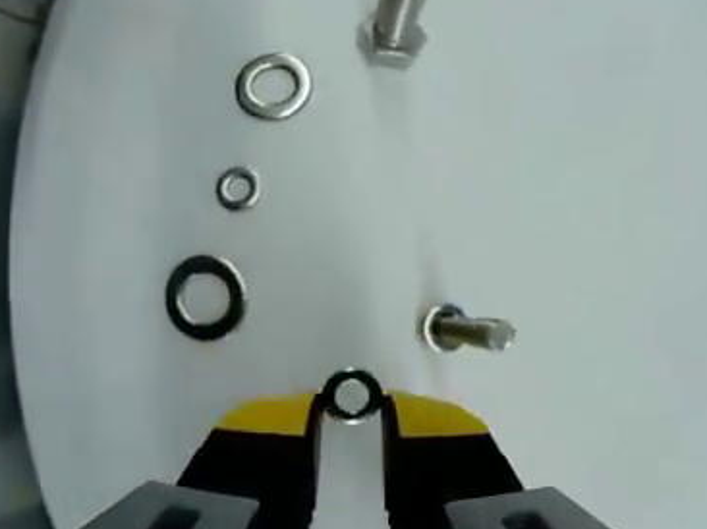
[INFO] breadth of the small washer at <273, 62>: 3.4 cm.
[INFO] range the small washer at <273, 62> to the small bolt at <449, 329>: 14.1 cm.
[INFO] the small washer at <273, 62> depth (from camera): 18.5 cm.
